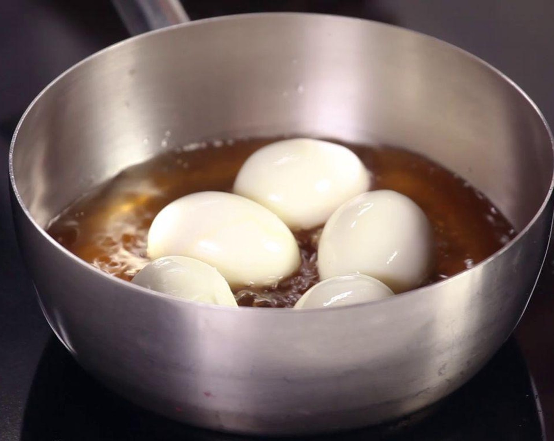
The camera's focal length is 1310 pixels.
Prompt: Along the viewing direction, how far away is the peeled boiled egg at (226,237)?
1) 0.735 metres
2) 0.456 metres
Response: 2) 0.456 metres

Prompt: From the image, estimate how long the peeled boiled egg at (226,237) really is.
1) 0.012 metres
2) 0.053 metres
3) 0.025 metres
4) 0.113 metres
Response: 2) 0.053 metres

